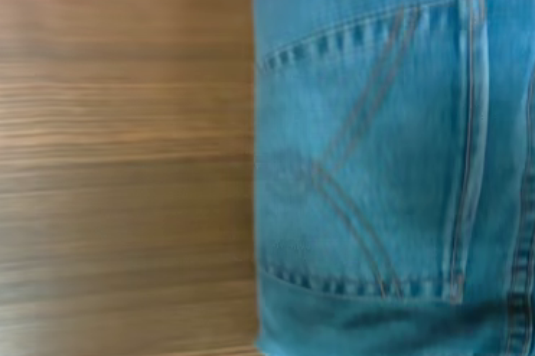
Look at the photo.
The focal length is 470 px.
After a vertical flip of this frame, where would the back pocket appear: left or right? Right.
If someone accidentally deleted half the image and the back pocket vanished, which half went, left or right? Right.
